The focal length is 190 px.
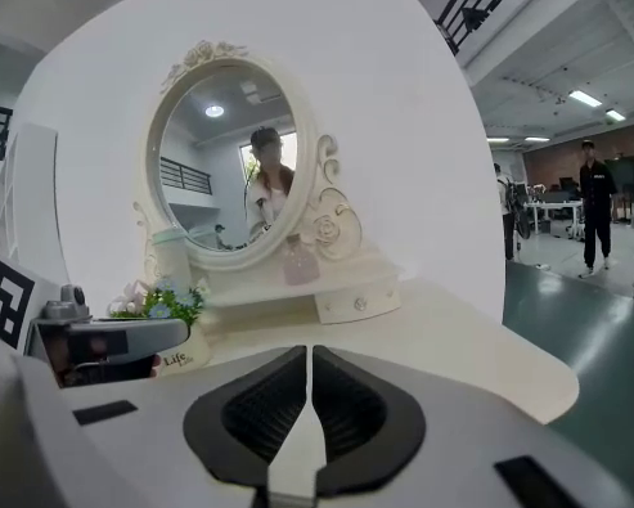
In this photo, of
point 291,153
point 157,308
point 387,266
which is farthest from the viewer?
point 291,153

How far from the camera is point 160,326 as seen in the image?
5.29 inches

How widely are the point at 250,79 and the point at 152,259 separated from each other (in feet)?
1.965

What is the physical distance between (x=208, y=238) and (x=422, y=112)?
68.7 cm

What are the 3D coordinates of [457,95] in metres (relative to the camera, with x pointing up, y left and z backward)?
(0.489, -0.435, -0.425)

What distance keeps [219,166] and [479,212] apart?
29.82 inches

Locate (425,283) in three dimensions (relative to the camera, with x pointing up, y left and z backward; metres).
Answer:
(-0.079, -0.291, -0.483)

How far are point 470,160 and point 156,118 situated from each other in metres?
0.949

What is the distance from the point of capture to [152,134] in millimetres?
428

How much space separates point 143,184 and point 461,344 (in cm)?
83.4

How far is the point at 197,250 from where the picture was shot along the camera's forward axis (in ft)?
1.558

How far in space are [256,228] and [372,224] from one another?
292mm

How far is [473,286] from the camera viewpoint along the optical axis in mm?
505

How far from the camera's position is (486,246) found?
19.37 inches

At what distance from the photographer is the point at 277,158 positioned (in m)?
0.462

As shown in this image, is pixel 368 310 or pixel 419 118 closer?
pixel 368 310

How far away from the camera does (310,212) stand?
1.493ft

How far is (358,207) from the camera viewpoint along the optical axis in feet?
1.495

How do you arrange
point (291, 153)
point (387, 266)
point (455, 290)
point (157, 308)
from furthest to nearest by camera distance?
1. point (455, 290)
2. point (291, 153)
3. point (387, 266)
4. point (157, 308)

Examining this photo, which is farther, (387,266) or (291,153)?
(291,153)

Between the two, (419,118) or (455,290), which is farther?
(455,290)

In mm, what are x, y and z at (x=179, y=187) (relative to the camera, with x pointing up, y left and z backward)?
(196, 399, -479)

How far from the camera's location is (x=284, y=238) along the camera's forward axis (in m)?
0.461
